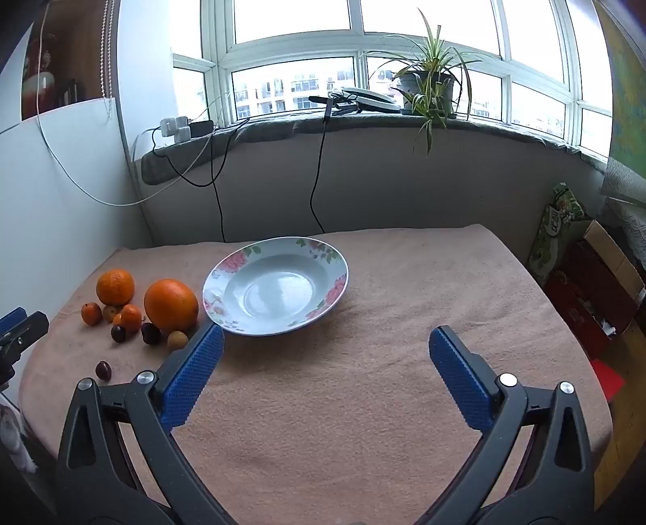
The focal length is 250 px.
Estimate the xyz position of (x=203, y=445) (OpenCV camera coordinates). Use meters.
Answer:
(-0.102, 0.160, 0.144)

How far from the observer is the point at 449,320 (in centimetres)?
24.5

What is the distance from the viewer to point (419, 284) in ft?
0.988

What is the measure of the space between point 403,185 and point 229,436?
1.764ft

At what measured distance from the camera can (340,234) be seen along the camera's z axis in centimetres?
42.0

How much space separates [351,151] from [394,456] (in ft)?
1.645

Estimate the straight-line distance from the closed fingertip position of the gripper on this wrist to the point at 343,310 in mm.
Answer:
150

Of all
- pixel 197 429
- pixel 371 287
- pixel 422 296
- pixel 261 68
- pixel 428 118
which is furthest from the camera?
pixel 261 68

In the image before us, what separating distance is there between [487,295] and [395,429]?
207 millimetres

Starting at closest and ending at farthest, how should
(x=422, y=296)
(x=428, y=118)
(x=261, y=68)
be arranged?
1. (x=422, y=296)
2. (x=428, y=118)
3. (x=261, y=68)

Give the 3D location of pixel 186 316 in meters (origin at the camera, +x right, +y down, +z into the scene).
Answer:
(-0.157, 0.069, 0.246)

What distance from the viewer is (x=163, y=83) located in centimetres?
54.1

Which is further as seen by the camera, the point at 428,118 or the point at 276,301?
the point at 428,118

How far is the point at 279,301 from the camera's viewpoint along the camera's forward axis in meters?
0.292

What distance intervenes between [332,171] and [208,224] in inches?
12.83

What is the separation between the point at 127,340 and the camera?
241mm

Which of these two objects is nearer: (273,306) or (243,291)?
(273,306)

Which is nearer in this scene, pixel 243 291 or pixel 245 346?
pixel 245 346

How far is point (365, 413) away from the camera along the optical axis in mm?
170

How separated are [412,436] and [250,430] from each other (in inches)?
5.11

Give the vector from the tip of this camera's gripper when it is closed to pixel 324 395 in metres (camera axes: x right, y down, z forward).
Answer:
(-0.001, 0.084, 0.059)

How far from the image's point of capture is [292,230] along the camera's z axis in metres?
0.569

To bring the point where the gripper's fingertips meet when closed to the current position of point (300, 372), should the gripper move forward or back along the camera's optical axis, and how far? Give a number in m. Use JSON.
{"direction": "forward", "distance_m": 0.080}

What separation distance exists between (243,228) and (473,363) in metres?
0.561

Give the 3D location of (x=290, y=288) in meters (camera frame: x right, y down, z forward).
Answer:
(-0.042, 0.042, 0.308)

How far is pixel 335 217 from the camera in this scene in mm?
555

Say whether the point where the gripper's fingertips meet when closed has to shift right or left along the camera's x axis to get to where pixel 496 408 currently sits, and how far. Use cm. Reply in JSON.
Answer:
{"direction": "right", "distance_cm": 5.2}
